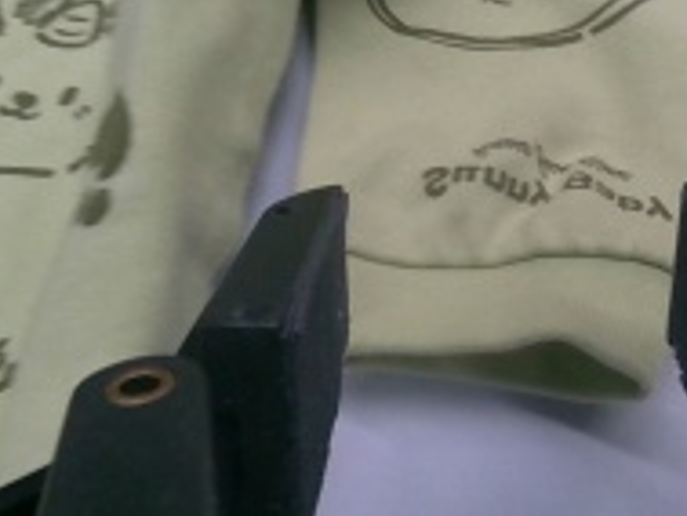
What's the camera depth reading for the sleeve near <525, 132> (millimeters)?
156 mm
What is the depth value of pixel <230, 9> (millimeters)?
151 mm
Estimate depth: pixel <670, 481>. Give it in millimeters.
125 mm
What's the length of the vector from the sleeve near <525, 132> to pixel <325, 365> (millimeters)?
88 mm
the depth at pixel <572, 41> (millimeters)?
166 mm
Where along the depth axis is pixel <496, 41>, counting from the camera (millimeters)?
170 mm
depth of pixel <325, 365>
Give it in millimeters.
87 mm
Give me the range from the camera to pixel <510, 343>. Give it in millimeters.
123 mm
